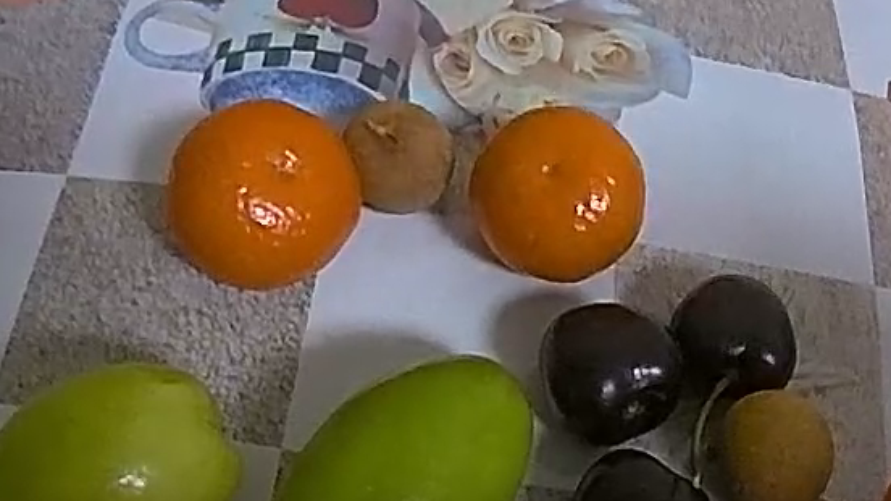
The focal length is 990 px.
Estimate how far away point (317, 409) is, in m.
0.205
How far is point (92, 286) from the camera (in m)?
0.220
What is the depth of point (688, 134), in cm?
22.6
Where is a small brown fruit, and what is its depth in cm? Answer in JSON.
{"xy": [399, 149], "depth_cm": 20.4}
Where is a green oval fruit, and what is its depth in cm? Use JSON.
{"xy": [409, 477], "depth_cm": 16.4}
